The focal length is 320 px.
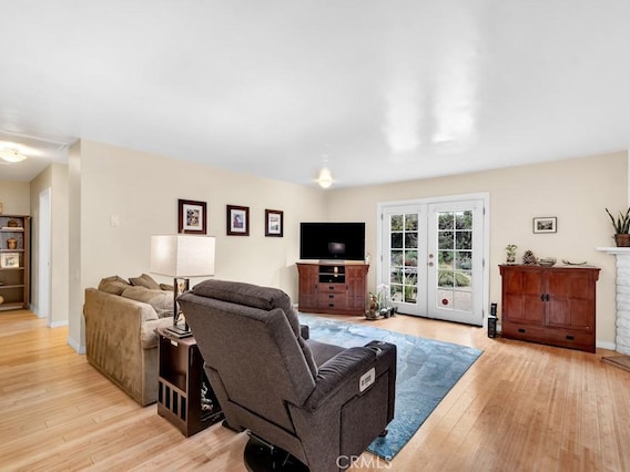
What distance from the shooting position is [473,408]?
7.90 feet

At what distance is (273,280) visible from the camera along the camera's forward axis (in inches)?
224

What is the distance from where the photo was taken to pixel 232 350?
5.16ft

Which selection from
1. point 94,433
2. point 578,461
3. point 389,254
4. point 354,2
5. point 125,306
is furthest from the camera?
point 389,254

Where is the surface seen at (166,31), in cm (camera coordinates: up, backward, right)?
(110, -174, -79)

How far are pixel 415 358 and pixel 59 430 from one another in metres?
3.09

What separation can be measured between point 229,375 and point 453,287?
4.29 m

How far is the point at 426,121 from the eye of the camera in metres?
2.86

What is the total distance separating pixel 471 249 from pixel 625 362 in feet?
7.10

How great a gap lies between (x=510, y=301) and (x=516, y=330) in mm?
378

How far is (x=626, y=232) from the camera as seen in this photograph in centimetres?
348

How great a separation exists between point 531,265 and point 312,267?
131 inches

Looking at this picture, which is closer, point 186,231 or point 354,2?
point 354,2

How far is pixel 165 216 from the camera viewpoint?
4.28 m

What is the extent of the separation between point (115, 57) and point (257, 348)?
194 centimetres

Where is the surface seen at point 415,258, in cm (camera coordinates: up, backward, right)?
(-40, -550, 177)

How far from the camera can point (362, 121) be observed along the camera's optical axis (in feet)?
9.58

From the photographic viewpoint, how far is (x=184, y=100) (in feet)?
8.47

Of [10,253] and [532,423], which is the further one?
[10,253]

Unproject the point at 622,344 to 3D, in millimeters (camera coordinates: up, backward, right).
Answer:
(-1264, -3557, 3598)

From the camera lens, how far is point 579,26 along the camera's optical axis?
159cm

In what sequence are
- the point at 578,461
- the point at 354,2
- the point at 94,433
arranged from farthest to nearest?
the point at 94,433 → the point at 578,461 → the point at 354,2

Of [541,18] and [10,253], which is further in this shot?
[10,253]
